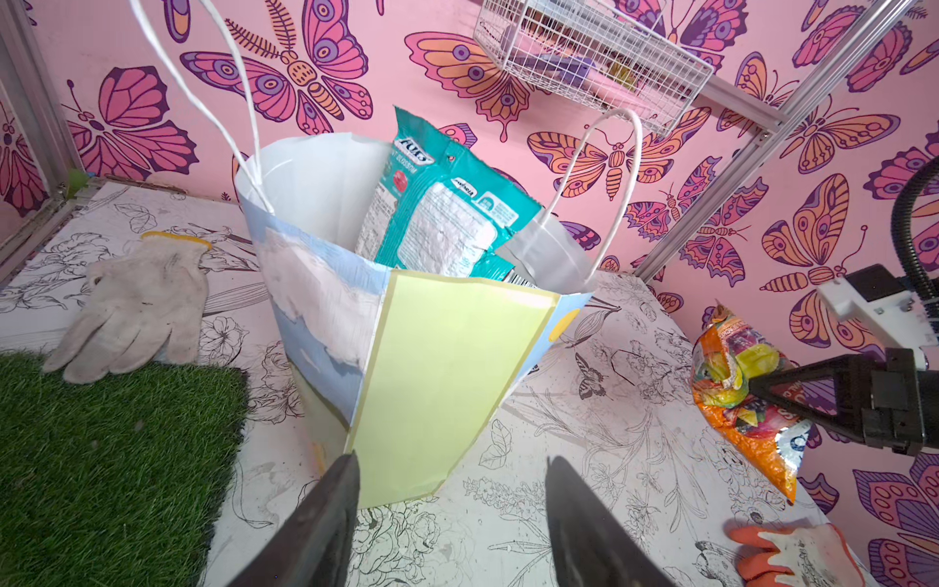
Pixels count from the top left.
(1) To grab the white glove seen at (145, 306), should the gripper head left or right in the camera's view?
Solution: left
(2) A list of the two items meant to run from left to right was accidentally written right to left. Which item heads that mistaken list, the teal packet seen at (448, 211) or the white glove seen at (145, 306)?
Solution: the teal packet
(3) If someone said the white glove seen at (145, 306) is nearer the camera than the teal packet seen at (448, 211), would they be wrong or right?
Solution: wrong
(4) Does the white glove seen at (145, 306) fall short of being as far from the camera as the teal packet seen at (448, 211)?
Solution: no
